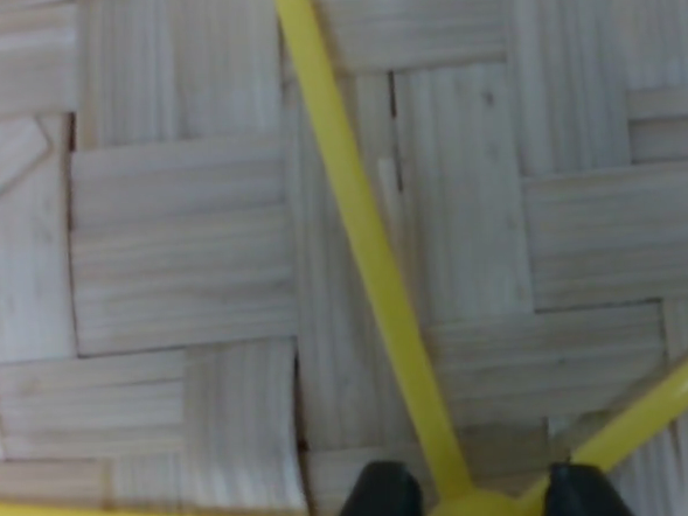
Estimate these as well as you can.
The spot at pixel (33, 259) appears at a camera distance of 0.127 m.
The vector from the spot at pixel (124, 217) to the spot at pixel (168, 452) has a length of 0.027 m.
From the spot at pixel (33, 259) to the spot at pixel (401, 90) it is 0.047 m.
